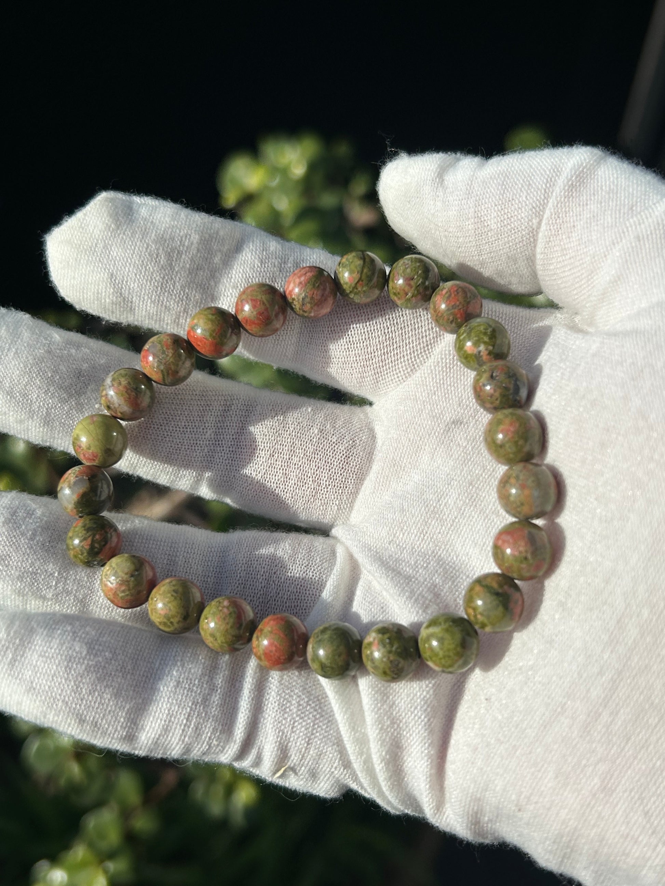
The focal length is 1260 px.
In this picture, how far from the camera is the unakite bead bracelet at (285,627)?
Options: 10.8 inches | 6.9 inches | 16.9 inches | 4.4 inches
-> 6.9 inches
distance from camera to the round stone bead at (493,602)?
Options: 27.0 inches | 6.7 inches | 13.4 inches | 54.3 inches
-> 6.7 inches
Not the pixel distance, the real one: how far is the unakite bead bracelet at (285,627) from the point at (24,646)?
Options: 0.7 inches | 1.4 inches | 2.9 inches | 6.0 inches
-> 1.4 inches
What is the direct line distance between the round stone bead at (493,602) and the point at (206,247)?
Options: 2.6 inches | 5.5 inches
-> 2.6 inches
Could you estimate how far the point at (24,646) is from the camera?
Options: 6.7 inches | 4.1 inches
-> 6.7 inches
